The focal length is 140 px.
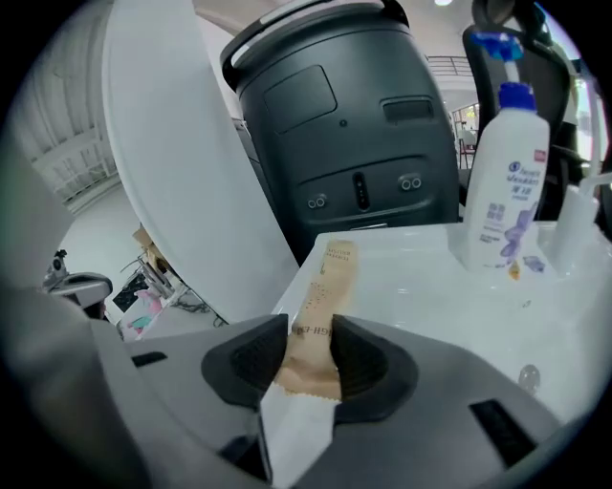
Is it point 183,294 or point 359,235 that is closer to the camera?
point 359,235

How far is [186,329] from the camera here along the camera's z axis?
0.278 metres

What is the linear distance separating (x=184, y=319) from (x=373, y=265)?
455mm

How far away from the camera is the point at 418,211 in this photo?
11.86 inches

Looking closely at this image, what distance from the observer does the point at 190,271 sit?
0.675ft

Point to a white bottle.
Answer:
(507, 181)

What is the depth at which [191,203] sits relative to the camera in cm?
20.4

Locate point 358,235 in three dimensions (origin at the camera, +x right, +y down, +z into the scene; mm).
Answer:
(91, -16, 256)

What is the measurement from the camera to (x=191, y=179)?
199 mm

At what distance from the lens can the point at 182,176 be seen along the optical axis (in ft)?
0.605

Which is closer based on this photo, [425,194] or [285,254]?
[425,194]

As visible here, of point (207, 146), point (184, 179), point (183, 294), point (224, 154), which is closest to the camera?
point (184, 179)

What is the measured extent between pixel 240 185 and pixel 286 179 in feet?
0.415

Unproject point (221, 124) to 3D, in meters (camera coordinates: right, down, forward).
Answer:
(-0.187, -0.259, 0.229)

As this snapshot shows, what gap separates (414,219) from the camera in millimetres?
314

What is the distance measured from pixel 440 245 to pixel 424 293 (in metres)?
0.085

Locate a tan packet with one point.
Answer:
(323, 291)

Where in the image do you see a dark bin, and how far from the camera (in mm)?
(344, 134), 260 mm

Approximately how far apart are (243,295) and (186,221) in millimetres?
188

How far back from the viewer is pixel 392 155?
0.256 m
